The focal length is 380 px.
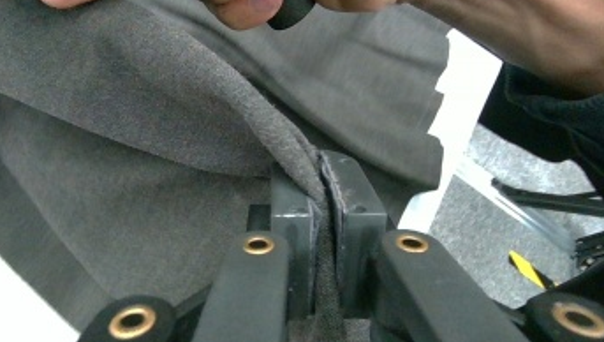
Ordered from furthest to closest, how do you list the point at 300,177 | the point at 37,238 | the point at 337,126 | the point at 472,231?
the point at 472,231 > the point at 337,126 > the point at 37,238 > the point at 300,177

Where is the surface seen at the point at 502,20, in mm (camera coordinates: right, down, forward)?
(65, -49, 126)

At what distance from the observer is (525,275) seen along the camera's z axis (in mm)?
1162

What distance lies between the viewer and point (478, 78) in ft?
1.336

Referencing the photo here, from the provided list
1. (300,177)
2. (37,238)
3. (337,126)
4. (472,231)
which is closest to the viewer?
(300,177)

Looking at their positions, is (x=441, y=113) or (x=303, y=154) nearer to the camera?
(x=303, y=154)

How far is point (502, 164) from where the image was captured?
1.351 m

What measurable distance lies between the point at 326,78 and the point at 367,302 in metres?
0.257

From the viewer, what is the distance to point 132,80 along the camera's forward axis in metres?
0.130

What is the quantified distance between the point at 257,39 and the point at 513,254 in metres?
1.155

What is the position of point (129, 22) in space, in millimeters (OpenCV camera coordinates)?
(-55, -47, 117)

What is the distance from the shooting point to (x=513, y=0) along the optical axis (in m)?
0.119

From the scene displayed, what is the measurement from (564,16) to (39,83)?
0.577ft

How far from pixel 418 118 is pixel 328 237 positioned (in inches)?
10.41

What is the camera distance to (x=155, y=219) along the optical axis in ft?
0.648

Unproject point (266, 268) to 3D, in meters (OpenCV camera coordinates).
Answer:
(-0.006, 0.016, 0.065)

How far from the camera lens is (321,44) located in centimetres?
33.2

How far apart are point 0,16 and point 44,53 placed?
22mm

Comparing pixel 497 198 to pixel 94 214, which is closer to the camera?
pixel 94 214

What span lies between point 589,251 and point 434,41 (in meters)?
1.210

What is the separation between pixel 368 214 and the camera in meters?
0.079

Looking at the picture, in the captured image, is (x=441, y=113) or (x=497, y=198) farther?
(x=497, y=198)

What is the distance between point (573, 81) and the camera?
138 millimetres
